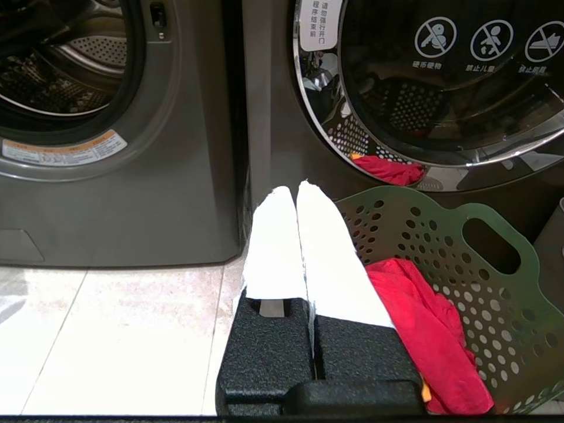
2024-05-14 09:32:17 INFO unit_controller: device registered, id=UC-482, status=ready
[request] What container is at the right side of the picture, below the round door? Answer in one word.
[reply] Basket
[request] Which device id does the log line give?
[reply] The device id in the log line is UC-482.
[request] How far is the basket at (479, 264) from me, looking through this camera? Report lengths in cm.
[reply] approximately 61.3 cm
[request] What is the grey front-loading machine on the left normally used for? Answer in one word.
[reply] Laundry
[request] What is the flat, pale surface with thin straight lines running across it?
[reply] A tiled floor
